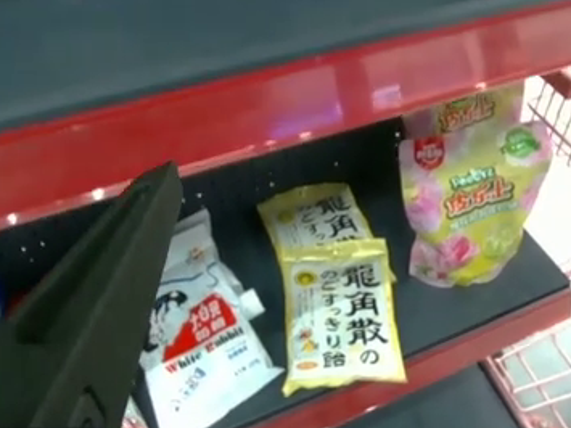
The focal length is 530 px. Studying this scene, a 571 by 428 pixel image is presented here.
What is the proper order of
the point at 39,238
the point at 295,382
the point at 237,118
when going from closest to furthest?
1. the point at 237,118
2. the point at 295,382
3. the point at 39,238

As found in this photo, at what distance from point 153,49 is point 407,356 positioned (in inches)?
17.61

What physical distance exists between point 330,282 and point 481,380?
0.499m

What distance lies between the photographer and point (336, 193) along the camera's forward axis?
2.410 feet

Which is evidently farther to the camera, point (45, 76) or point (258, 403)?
point (258, 403)

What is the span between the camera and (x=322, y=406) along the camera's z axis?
1.857 ft

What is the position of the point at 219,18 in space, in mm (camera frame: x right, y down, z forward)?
(-35, -107, 293)

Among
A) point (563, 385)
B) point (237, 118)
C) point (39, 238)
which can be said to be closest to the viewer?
point (237, 118)

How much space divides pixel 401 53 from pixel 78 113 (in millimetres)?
160

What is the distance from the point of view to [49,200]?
0.253m

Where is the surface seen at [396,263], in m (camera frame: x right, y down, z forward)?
(0.144, 0.064, 0.669)

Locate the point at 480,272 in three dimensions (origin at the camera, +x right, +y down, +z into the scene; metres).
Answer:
(0.238, 0.073, 0.621)

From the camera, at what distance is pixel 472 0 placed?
0.910ft

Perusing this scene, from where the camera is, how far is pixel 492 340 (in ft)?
2.018

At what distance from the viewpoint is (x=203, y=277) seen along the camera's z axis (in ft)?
2.035

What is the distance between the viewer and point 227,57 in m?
0.262

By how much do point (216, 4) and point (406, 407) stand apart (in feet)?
2.696

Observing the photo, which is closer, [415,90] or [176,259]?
[415,90]

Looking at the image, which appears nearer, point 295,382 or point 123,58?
point 123,58

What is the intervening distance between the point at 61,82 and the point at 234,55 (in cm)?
8.1

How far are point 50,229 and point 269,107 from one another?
49.4 cm

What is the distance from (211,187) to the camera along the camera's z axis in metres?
0.707

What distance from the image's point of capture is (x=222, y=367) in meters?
0.570
